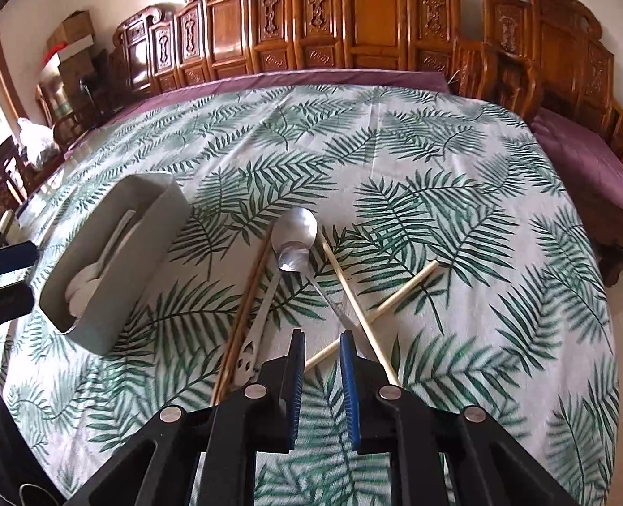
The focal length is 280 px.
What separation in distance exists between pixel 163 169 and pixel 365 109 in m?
0.35

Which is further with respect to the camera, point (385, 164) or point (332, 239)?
point (385, 164)

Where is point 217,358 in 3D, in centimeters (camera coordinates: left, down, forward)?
(7.4, 8.1, 19.6)

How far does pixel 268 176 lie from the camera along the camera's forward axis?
1.082 feet

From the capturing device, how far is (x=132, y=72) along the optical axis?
124.0 cm

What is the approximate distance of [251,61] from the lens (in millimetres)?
1078

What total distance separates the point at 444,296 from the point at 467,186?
6.16 inches

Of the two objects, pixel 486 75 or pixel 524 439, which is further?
pixel 486 75

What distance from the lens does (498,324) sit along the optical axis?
0.592 feet

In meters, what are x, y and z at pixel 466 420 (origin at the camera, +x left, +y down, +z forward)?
(-0.045, 0.048, 0.060)

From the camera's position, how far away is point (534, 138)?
0.36 m

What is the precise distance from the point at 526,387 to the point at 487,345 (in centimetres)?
5.0

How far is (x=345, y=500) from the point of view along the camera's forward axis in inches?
4.80

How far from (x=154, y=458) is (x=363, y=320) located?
0.17 metres

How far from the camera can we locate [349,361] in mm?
97

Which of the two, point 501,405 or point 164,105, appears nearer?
point 501,405

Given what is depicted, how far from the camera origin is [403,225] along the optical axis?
10.04 inches

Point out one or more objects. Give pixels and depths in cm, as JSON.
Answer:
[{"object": "spoons", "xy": [295, 238], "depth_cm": 24.9}]
